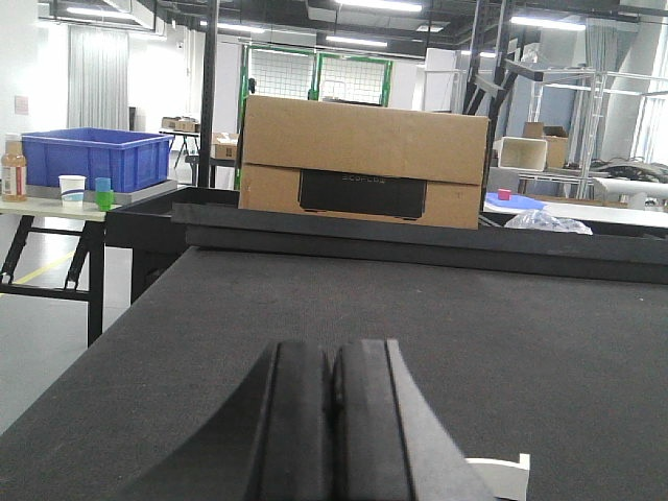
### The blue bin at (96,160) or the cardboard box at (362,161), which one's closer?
Closer: the cardboard box

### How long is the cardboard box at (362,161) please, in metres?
Maybe 0.455 m.

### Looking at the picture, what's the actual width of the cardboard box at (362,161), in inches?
Roughly 8.2 in.

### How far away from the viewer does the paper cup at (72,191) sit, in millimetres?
About 1373 mm.

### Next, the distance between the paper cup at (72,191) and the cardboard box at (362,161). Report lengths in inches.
Around 33.3 in, point to point.

